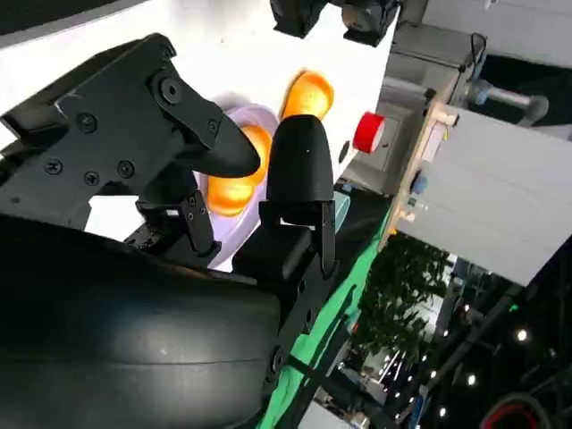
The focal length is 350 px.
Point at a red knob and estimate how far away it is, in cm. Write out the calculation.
Location: (366, 133)
Edges: (361, 151), (375, 114)
Span in pixels = √((375 − 361)² + (151 − 114)²) = 40 px
True span ≈ 9.5 cm
Distance from the camera = focal length × true span ÷ span in pixels = 350 × 9.5 ÷ 40 = 83.1 cm
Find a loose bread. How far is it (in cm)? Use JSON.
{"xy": [308, 94], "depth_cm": 45.4}
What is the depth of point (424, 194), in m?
2.502
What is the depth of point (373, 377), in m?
4.499
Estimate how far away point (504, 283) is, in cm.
419.5
